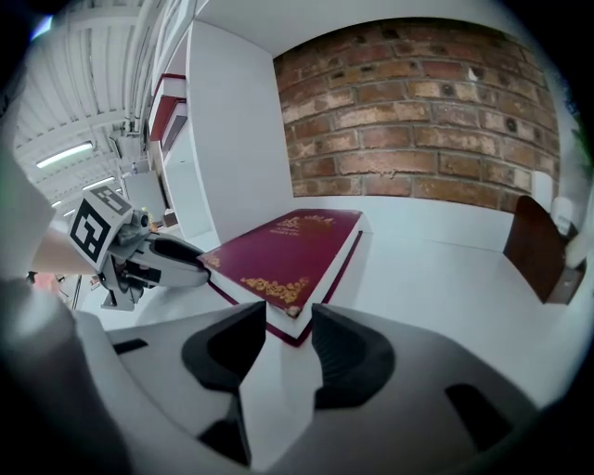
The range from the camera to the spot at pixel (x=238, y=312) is 92 mm.
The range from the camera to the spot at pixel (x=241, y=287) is 124 mm.
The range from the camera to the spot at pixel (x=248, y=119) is 211 mm.
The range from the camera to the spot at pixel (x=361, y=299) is 140 mm.
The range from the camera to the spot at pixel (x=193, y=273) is 158 mm.
